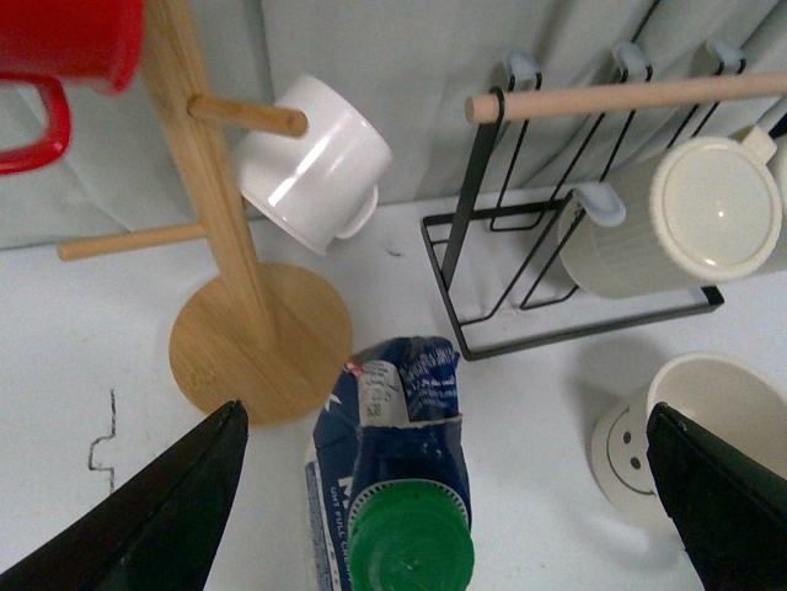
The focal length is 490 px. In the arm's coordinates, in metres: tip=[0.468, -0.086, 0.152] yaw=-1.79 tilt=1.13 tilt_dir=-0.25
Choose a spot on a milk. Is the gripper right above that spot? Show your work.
Milk: at (395, 474)
Where the gripper would land: (420, 444)
Gap right in the picture ~ -0.006 m
Gap up in the picture ~ -0.007 m
Picture right, in the arm's axes = (cos(yaw), sin(yaw)) = (cos(-1.79), sin(-1.79)) = (-0.217, -0.976)
Picture up, in the arm's axes = (-sin(yaw), cos(yaw)) = (0.976, -0.217)
Move = gap right * picture right + gap up * picture up = -0.006 * (-0.217, -0.976) + (-0.007) * (0.976, -0.217) = (-0.006, 0.007) m
New position = tip + move = (0.468, -0.086) + (-0.006, 0.007) = (0.462, -0.079) m
Length of the move = sqrt((-0.006)**2 + 0.007**2) = 0.009 m
Lined up (within 0.02 m)? 0.009 < 0.02, so yes
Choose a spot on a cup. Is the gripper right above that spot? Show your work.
Cup: at (726, 400)
Where the gripper would land: (420, 444)
Gap right in the picture ~ 0.211 m
Gap up in the picture ~ 0.082 m
Picture right, in the arm's axes = (cos(yaw), sin(yaw)) = (cos(-1.79), sin(-1.79)) = (-0.217, -0.976)
Picture up, in the arm's axes = (-sin(yaw), cos(yaw)) = (0.976, -0.217)
Move = gap right * picture right + gap up * picture up = 0.211 * (-0.217, -0.976) + 0.082 * (0.976, -0.217) = (0.034, -0.224) m
New position = tip + move = (0.468, -0.086) + (0.034, -0.224) = (0.502, -0.310) m
Length of the move = sqrt(0.034**2 + (-0.224)**2) = 0.227 m
Lined up (within 0.02 m)? 0.227 >= 0.02, so no
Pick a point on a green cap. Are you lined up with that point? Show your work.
Green cap: at (413, 548)
Where the gripper would land: (420, 444)
Gap right in the picture ~ -0.001 m
Gap up in the picture ~ -0.023 m
Picture right, in the arm's axes = (cos(yaw), sin(yaw)) = (cos(-1.79), sin(-1.79)) = (-0.217, -0.976)
Picture up, in the arm's axes = (-sin(yaw), cos(yaw)) = (0.976, -0.217)
Move = gap right * picture right + gap up * picture up = -0.001 * (-0.217, -0.976) + (-0.023) * (0.976, -0.217) = (-0.022, 0.006) m
New position = tip + move = (0.468, -0.086) + (-0.022, 0.006) = (0.446, -0.080) m
Length of the move = sqrt((-0.022)**2 + 0.006**2) = 0.023 m
Lined up (within 0.02 m)? 0.023 >= 0.02, so no
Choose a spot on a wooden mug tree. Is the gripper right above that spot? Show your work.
Wooden mug tree: at (251, 333)
Where the gripper would land: (420, 444)
Gap right in the picture ~ -0.084 m
Gap up in the picture ~ 0.125 m
Picture right, in the arm's axes = (cos(yaw), sin(yaw)) = (cos(-1.79), sin(-1.79)) = (-0.217, -0.976)
Picture up, in the arm's axes = (-sin(yaw), cos(yaw)) = (0.976, -0.217)
Move = gap right * picture right + gap up * picture up = -0.084 * (-0.217, -0.976) + 0.125 * (0.976, -0.217) = (0.140, 0.055) m
New position = tip + move = (0.468, -0.086) + (0.140, 0.055) = (0.608, -0.031) m
Length of the move = sqrt(0.140**2 + 0.055**2) = 0.150 m
Lined up (within 0.02 m)? 0.150 >= 0.02, so no
